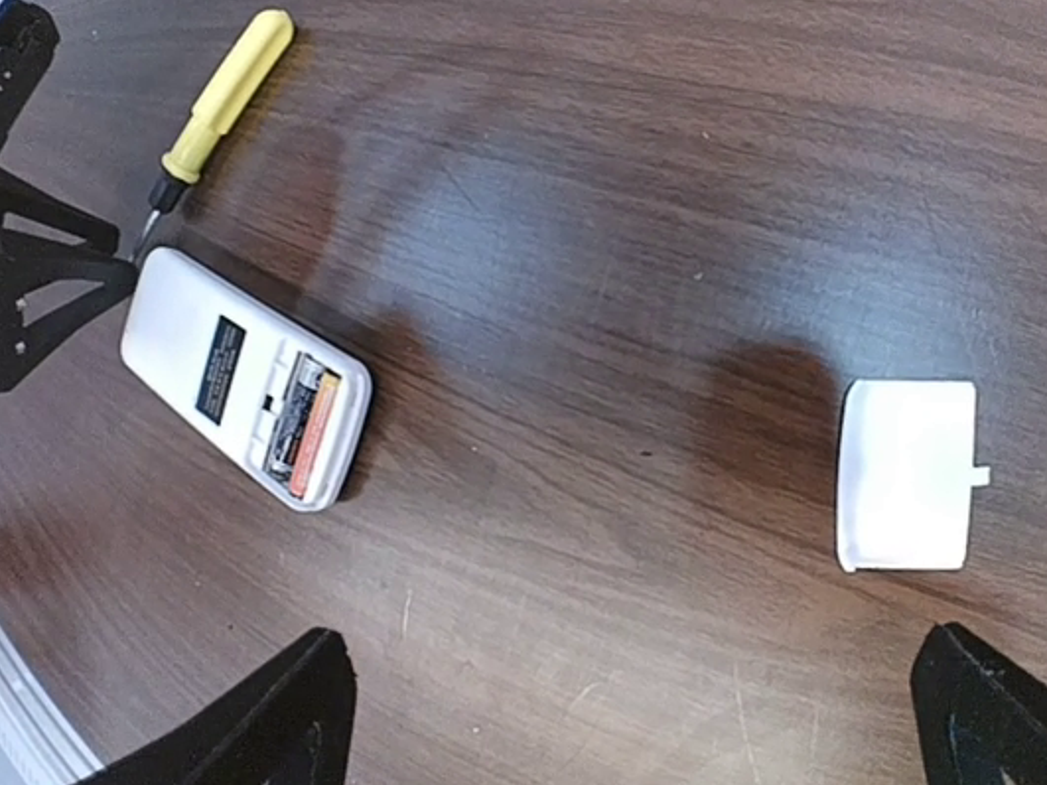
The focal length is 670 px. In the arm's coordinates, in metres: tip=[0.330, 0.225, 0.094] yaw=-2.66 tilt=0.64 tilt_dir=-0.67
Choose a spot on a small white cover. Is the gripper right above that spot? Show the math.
Small white cover: at (907, 470)
Going straight down, the gripper lands at: (726, 569)
Error right in the picture ≈ 0.048 m
Error up in the picture ≈ 0.026 m
Picture right, in the arm's axes = (cos(yaw), sin(yaw)) = (cos(-2.66), sin(-2.66)) = (-0.886, -0.463)
Picture up, in the arm's axes = (-sin(yaw), cos(yaw)) = (0.463, -0.886)
Move = error right × picture right + error up × picture up = 0.048 × (-0.886, -0.463) + 0.026 × (0.463, -0.886) = (-0.030, -0.045) m
Target = tip + move = (0.330, 0.225) + (-0.030, -0.045) = (0.300, 0.180) m
Length of the move = √((-0.030)² + (-0.045)²) = 0.054 m
Lined up (within 0.02 m)? 0.054 ≥ 0.02, so no
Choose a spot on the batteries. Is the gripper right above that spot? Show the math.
Batteries: at (302, 415)
Going straight down, the gripper lands at: (726, 569)
Error right in the picture ≈ -0.133 m
Error up in the picture ≈ 0.042 m
Picture right, in the arm's axes = (cos(yaw), sin(yaw)) = (cos(-2.66), sin(-2.66)) = (-0.886, -0.463)
Picture up, in the arm's axes = (-sin(yaw), cos(yaw)) = (0.463, -0.886)
Move = error right × picture right + error up × picture up = -0.133 × (-0.886, -0.463) + 0.042 × (0.463, -0.886) = (0.137, 0.024) m
Target = tip + move = (0.330, 0.225) + (0.137, 0.024) = (0.467, 0.249) m
Length of the move = √(0.137² + 0.024²) = 0.139 m
Lined up (within 0.02 m)? 0.139 ≥ 0.02, so no
